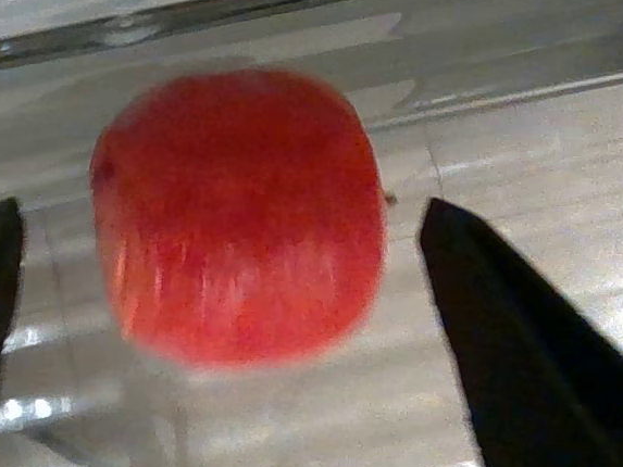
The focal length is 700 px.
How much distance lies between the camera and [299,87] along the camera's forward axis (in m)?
0.155

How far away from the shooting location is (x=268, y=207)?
0.460 feet

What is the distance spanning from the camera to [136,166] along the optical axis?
14.1cm

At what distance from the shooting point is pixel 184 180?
0.138 meters

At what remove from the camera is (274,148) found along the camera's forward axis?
0.144 meters

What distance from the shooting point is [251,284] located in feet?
0.465

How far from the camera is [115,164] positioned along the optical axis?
0.471 feet

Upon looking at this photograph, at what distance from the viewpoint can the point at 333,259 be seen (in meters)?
0.148
